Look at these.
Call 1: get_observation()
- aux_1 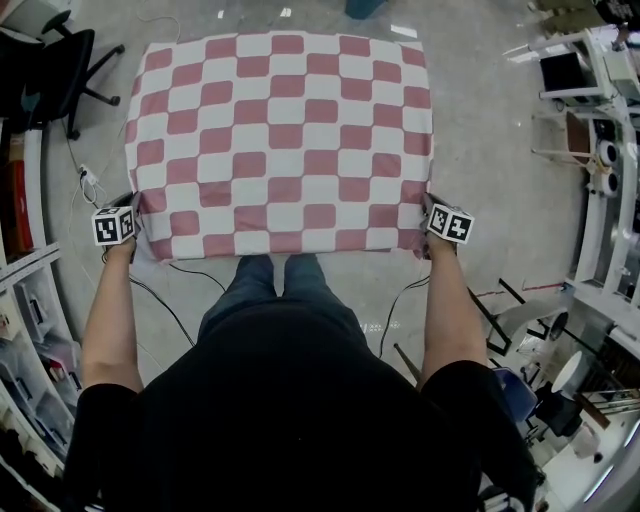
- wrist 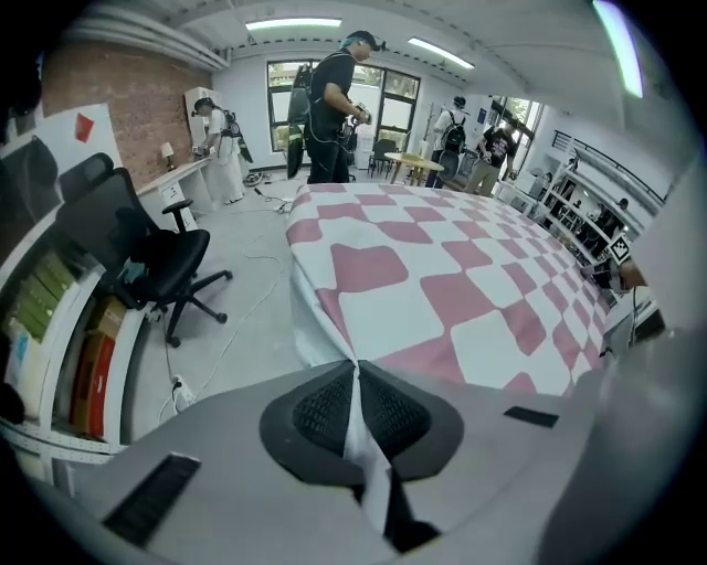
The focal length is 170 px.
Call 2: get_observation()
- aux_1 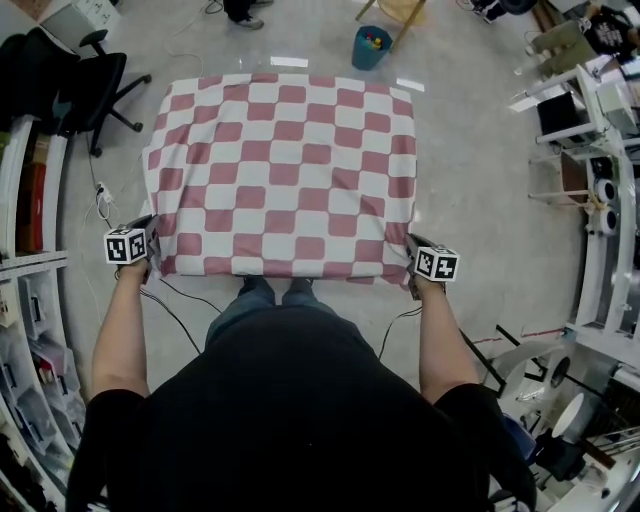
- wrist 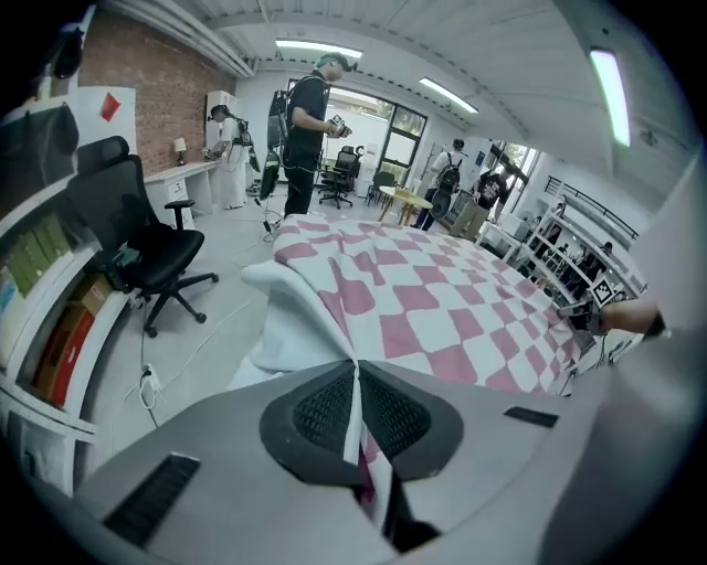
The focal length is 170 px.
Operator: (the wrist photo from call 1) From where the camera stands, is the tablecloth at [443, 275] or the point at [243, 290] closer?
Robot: The tablecloth at [443, 275].
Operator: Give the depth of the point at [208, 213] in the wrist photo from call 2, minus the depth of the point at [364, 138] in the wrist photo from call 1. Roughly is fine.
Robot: -144 centimeters.
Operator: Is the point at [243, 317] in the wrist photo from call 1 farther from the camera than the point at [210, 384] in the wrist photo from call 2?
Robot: Yes.
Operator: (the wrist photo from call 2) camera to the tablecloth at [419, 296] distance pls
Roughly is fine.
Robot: ~33 centimeters.
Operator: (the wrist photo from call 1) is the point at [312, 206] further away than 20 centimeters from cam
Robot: Yes.
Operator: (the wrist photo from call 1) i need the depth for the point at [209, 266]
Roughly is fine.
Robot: ~136 centimeters.
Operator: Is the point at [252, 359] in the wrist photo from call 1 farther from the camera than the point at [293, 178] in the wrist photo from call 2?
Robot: No.
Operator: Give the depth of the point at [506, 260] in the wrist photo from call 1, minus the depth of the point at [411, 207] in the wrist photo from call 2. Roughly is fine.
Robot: -151 centimeters.
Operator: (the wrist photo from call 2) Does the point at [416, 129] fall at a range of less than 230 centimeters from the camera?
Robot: No.
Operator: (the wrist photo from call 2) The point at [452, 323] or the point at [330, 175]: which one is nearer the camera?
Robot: The point at [452, 323].
